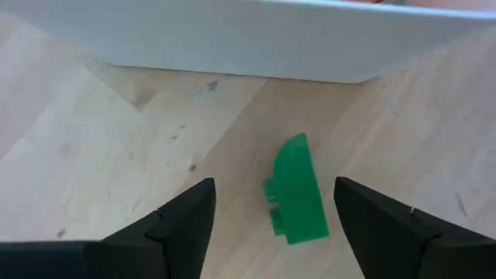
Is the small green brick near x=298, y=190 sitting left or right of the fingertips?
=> right
